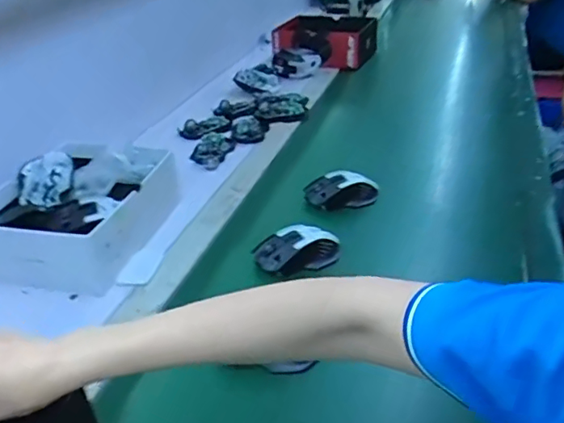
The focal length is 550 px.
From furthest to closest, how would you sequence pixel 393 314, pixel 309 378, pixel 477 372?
pixel 309 378 → pixel 393 314 → pixel 477 372

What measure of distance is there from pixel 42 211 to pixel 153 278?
18.2 centimetres

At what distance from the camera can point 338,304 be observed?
0.386m

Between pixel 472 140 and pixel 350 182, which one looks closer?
pixel 350 182

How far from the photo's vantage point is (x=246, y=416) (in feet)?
1.464

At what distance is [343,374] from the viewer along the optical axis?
426mm

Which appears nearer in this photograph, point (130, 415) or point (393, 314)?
point (393, 314)

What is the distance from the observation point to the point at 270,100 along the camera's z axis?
1161 millimetres

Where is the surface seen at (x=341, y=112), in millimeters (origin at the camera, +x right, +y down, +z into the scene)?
(156, -260, 1452)

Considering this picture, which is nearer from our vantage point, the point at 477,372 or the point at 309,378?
the point at 477,372

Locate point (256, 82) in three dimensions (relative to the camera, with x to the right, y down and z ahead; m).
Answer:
(-0.059, -0.297, 1.276)

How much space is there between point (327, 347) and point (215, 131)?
75.5 cm

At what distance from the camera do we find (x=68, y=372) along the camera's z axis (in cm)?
37.8

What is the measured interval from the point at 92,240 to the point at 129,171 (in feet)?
0.607

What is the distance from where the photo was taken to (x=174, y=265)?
0.711 meters

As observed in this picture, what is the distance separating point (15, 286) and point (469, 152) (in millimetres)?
1057

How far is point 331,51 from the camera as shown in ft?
4.510

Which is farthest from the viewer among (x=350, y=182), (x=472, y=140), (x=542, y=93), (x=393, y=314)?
(x=542, y=93)

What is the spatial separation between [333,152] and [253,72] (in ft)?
1.266

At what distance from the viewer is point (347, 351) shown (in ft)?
1.290

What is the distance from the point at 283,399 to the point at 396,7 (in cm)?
179.6

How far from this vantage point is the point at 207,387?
44.4cm

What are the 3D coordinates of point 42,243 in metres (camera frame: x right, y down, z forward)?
(-0.282, 0.038, 0.651)
